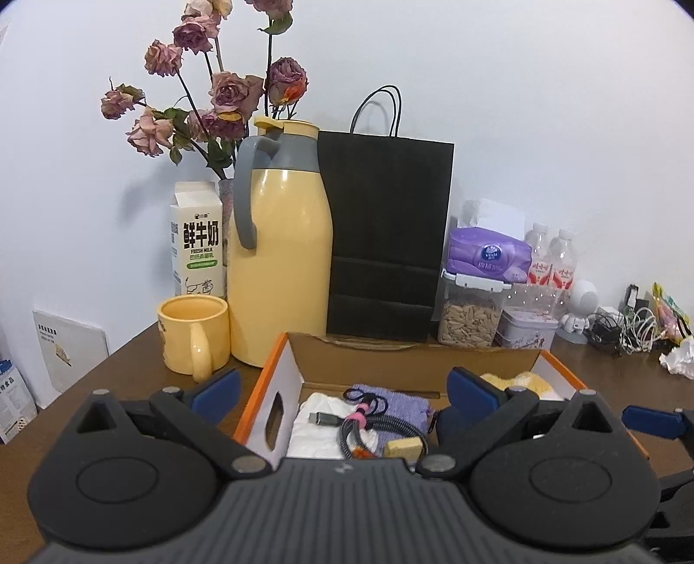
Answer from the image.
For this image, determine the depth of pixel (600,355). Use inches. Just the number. 19.8
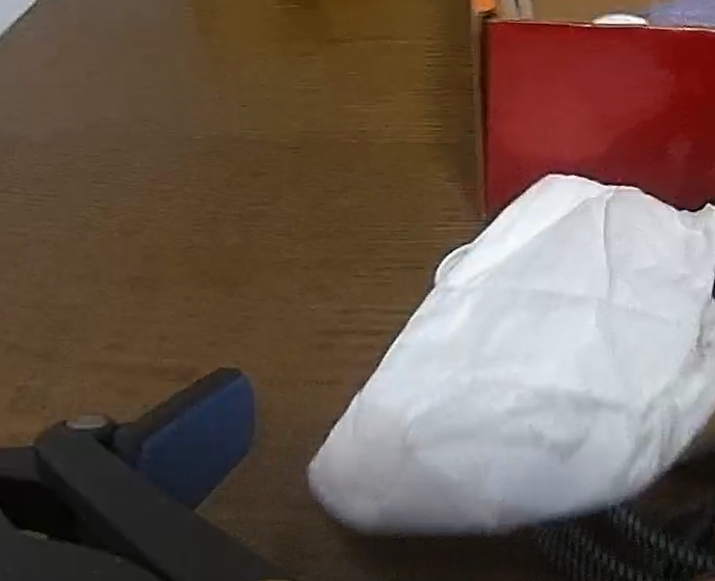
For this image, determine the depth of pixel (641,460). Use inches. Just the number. 5.7
